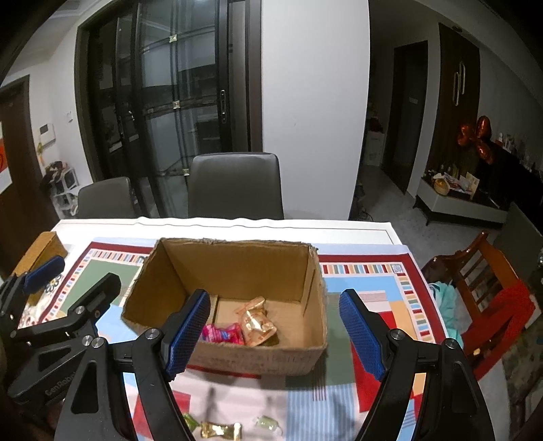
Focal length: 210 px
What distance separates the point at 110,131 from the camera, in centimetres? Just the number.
133.3
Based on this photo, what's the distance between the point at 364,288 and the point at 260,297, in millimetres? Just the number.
223
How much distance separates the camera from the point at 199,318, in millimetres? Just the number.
96
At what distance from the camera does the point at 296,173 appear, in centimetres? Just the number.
124.5
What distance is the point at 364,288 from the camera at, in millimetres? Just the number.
397
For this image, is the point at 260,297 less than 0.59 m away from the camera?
yes
